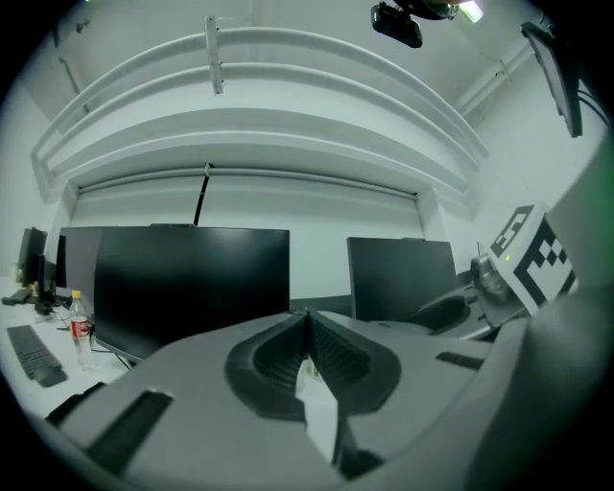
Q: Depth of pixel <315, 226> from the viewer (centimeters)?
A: 86.3 cm, roughly.
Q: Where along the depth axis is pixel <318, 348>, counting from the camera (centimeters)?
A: That's 9.1 cm.
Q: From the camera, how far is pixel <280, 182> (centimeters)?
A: 88.0 cm or so.
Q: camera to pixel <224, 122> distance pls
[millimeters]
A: It's 662 mm away.
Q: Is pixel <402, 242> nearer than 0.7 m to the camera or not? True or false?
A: true
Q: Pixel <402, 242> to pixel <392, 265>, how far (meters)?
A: Roughly 0.090 m.
